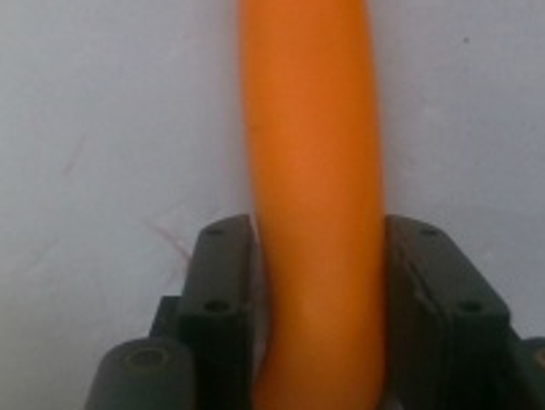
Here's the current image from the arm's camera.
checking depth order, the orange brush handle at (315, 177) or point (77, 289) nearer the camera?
orange brush handle at (315, 177)

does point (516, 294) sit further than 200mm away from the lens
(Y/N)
N

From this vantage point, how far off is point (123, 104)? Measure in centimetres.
12.0

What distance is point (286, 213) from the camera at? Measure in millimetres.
88

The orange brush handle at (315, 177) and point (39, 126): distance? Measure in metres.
0.063

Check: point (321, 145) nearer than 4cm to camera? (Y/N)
N

